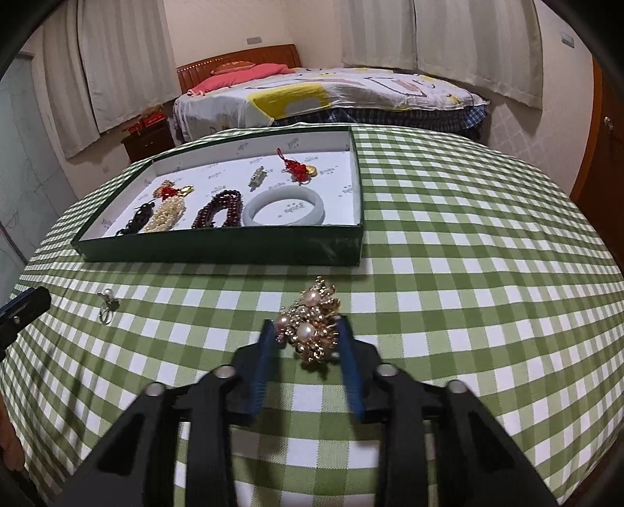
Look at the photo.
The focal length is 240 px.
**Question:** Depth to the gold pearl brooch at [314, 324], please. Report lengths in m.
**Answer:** It's about 0.115 m away.

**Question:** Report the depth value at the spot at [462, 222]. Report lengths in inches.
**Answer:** Roughly 7.0 in.

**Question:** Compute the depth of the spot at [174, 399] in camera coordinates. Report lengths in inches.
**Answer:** Looks like 2.5 in.

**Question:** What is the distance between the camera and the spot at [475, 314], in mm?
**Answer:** Its depth is about 120 mm.

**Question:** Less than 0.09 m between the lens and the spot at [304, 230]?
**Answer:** No

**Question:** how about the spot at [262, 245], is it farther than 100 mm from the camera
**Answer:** Yes

